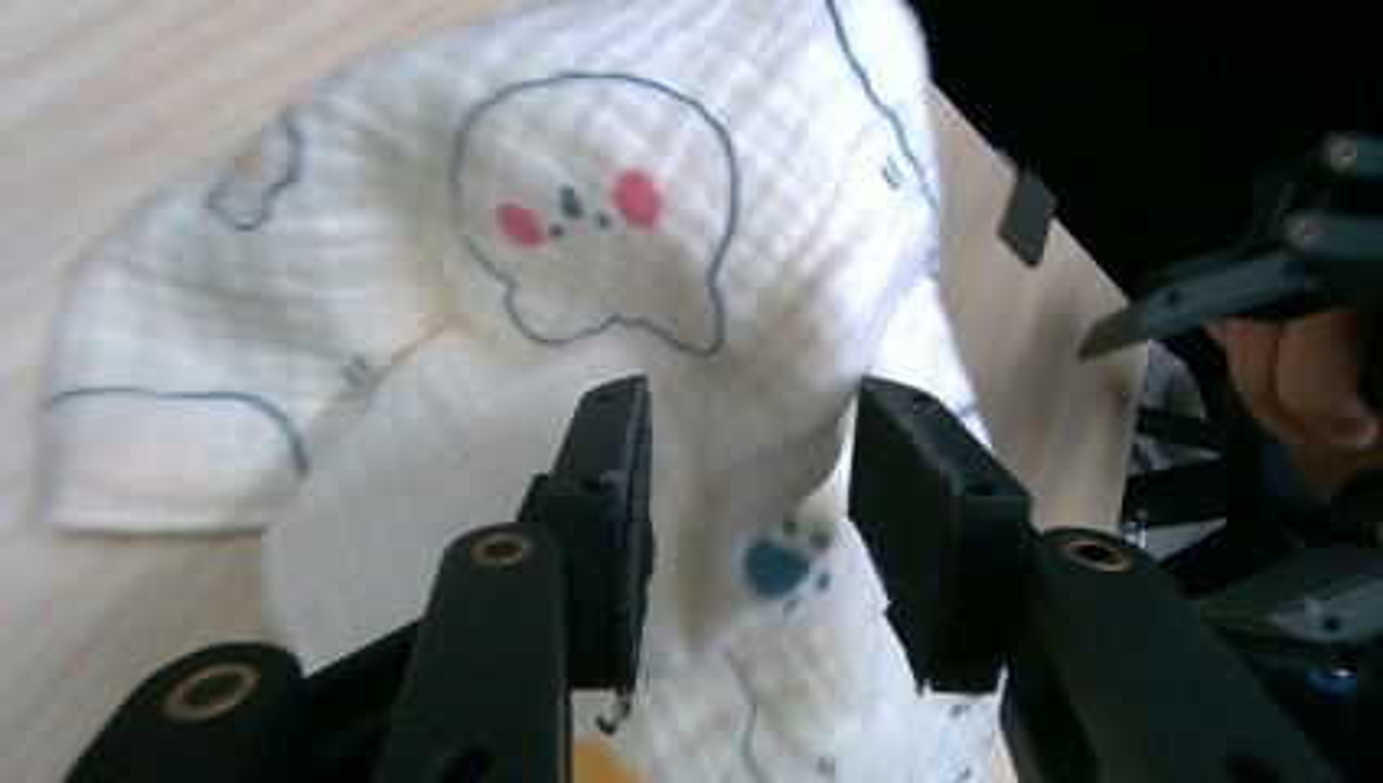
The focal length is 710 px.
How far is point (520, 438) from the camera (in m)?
0.140
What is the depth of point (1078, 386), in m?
0.271
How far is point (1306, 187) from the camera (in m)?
0.161
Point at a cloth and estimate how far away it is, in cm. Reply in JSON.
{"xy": [373, 386], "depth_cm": 13.3}
